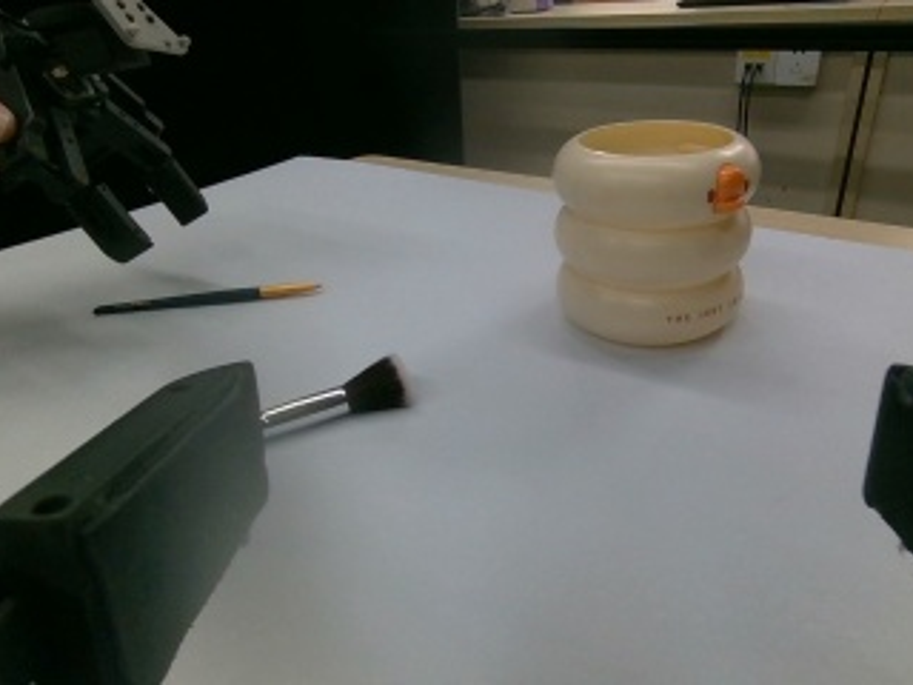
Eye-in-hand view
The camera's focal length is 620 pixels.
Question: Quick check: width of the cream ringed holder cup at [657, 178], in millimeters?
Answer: ~97 millimeters.

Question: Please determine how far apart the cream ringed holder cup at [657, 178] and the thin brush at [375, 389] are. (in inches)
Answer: ~6 inches.

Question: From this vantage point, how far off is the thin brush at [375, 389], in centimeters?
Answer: ~29 centimeters.

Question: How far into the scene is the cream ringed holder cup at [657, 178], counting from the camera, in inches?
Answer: ~11 inches.

